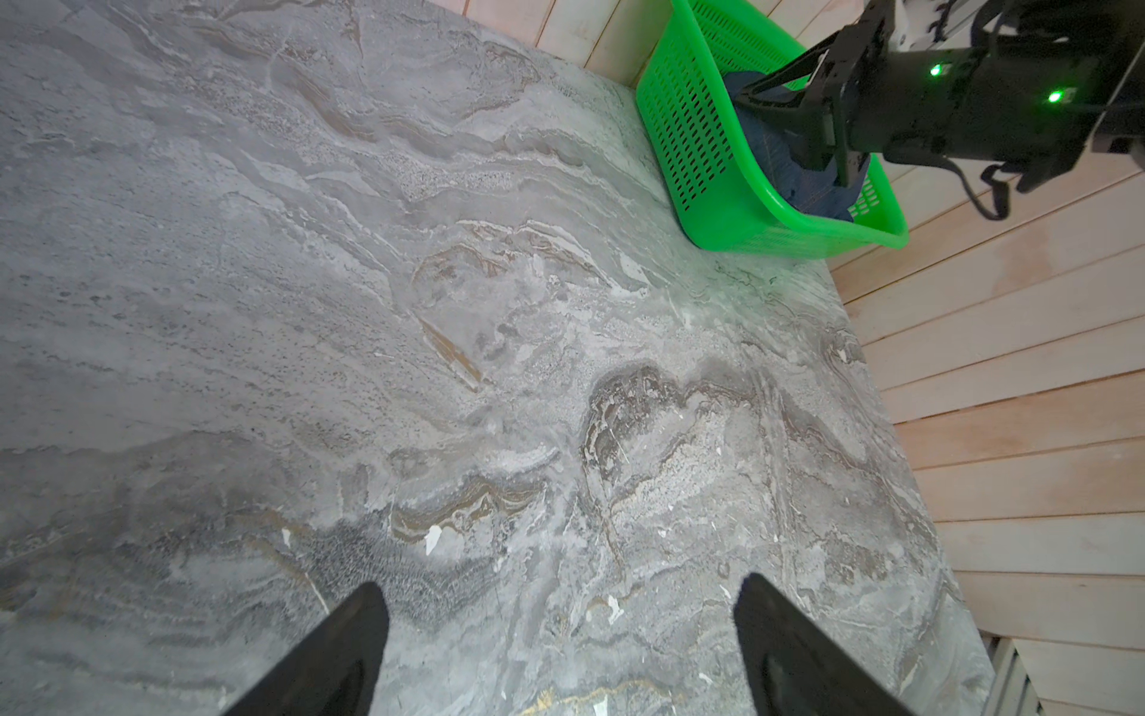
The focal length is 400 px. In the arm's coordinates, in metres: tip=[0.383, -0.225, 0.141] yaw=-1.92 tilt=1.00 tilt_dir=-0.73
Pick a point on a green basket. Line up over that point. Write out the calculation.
Green basket: at (733, 212)
Spot straight below the gripper: (423, 586)
Gap right in the image ≈ 0.216 m
Gap up in the image ≈ 0.272 m
Image right, in the arm's axes = (cos(yaw), sin(yaw)) = (cos(-1.92), sin(-1.92)) = (-0.342, -0.940)
Image up, in the arm's axes = (-sin(yaw), cos(yaw)) = (0.940, -0.342)
Move = gap right · image right + gap up · image up = 0.216 · (-0.342, -0.940) + 0.272 · (0.940, -0.342) = (0.182, -0.296) m
New position = tip + move = (0.383, -0.225) + (0.182, -0.296) = (0.565, -0.521) m
Distance to move = √(0.182² + (-0.296)²) = 0.347 m
Already lined up (within 0.02 m)? 0.347 ≥ 0.02, so no
